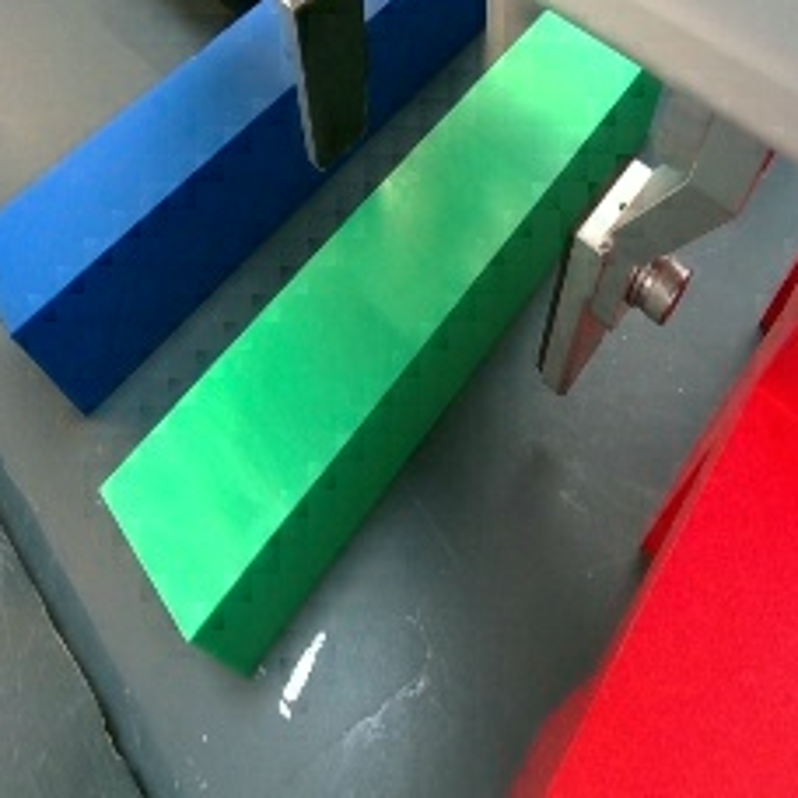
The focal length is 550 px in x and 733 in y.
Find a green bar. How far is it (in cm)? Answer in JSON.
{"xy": [236, 505], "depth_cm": 12.1}
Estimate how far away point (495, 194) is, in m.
0.153
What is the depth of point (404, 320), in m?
0.138
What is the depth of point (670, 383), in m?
0.167
